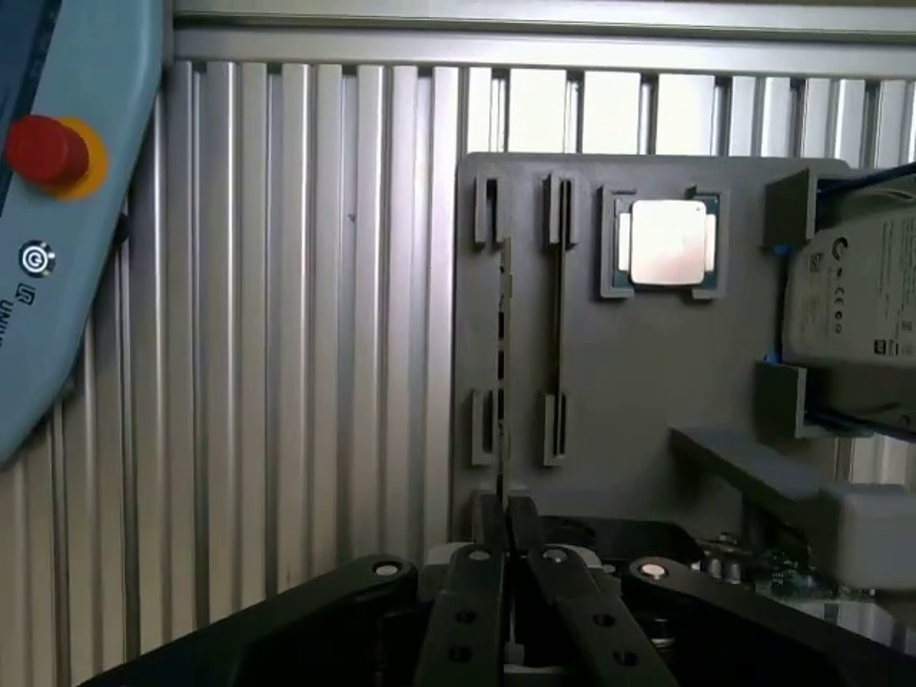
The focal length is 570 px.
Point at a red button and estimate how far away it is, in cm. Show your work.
Pixel: (46, 150)
Opposite edges: (44, 184), (50, 117)
Apparent span = sqrt((50 - 44)**2 + (184 - 117)**2) = 67 px
Physical span ~ 2.8 cm
Depth = focal length * physical span / apparent span = 570 * 2.8 / 67 = 23.8 cm
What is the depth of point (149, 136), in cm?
29.7
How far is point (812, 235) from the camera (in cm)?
25.8
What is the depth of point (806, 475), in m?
0.205
